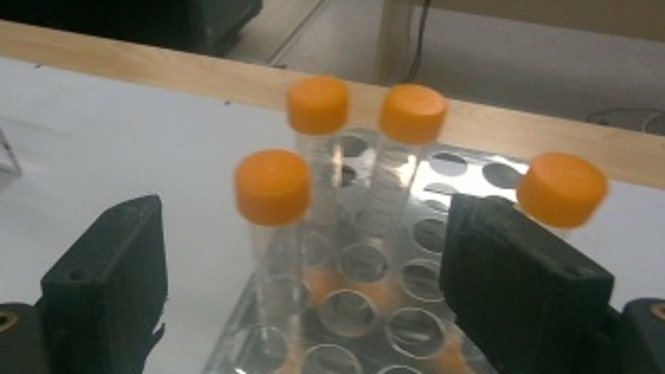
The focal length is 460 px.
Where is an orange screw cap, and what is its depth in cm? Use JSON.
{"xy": [413, 109], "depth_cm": 14.5}
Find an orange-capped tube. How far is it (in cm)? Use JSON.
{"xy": [317, 94], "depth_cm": 15.0}
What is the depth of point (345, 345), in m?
0.15
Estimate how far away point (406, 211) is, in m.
0.20
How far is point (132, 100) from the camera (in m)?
0.39
